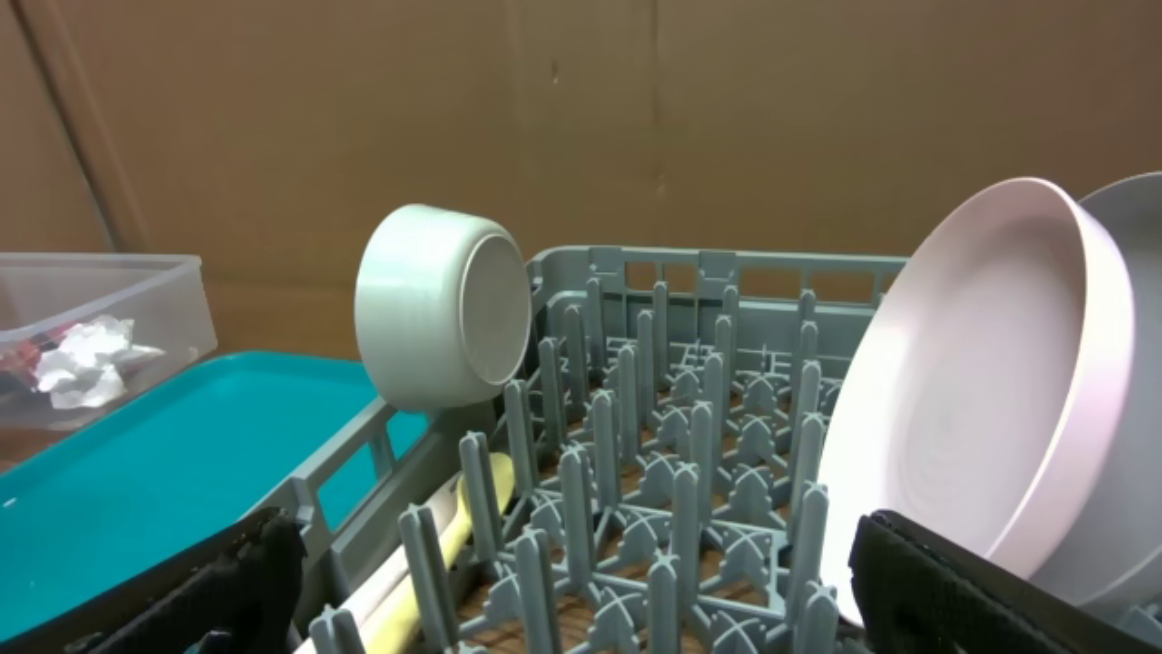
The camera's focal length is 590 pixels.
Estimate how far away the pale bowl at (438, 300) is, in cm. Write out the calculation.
True size ≈ 10.5 cm
Edge pixels: (435, 412), (448, 210)
Apparent size = √((448 − 435)² + (412 − 210)²) = 202 px
Distance from the camera = focal length × true size ÷ apparent size = 590 × 10.5 ÷ 202 = 30.7 cm
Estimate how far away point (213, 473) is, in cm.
42.1
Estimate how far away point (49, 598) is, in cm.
32.6
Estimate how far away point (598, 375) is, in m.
0.49
